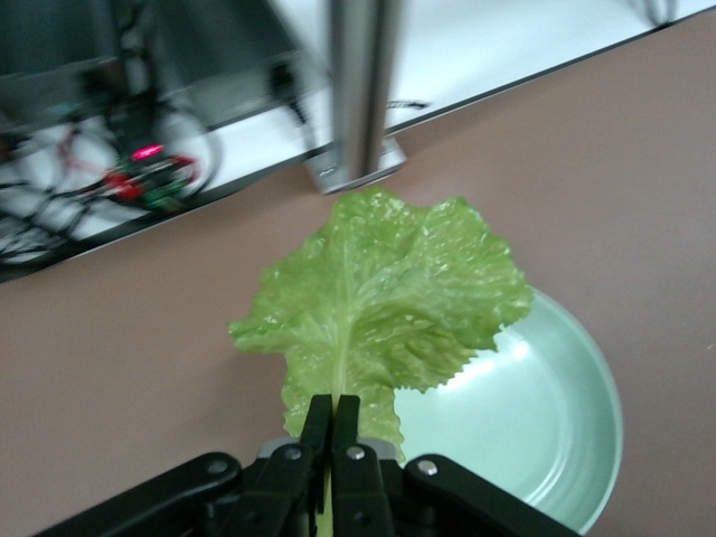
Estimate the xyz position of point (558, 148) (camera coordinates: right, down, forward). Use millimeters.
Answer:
(196, -124, 427)

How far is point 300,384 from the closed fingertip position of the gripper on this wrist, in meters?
0.042

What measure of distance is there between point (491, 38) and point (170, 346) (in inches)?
18.00

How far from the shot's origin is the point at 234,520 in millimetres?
89

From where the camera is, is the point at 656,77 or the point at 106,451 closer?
the point at 106,451

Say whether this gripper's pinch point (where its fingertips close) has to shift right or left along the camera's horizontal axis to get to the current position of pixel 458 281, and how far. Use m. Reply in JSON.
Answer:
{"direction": "right", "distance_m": 0.054}

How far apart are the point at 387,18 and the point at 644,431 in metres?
0.344

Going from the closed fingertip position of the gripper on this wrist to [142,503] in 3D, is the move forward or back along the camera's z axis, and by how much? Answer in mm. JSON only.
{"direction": "back", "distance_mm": 66}

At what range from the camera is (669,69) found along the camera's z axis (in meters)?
0.476

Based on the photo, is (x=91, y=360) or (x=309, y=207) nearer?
(x=91, y=360)

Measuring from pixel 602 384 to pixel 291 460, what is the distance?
0.916 ft

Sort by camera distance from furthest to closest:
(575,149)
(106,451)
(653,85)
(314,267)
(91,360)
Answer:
(653,85)
(575,149)
(91,360)
(106,451)
(314,267)

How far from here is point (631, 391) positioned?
33.8cm

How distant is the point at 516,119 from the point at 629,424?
0.298 meters

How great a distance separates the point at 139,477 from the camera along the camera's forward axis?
0.301 m

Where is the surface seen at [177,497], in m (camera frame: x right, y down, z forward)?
(-0.043, 0.053, 0.101)

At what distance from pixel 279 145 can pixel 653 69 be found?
419 millimetres

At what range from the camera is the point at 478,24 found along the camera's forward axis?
0.488 meters

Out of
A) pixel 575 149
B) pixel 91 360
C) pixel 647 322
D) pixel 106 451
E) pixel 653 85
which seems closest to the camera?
pixel 106 451

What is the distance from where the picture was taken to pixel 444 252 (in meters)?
0.198

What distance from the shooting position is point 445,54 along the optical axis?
467mm

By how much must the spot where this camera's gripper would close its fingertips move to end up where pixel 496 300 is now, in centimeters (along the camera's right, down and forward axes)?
(7.2, -5.0, 3.4)

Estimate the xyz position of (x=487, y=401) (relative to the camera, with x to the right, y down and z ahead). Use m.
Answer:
(0.093, 0.095, 0.321)

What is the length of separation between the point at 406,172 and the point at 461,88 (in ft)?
0.404

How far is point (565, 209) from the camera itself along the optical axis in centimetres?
40.1

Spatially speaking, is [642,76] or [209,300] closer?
[209,300]

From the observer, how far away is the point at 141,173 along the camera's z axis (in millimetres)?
362
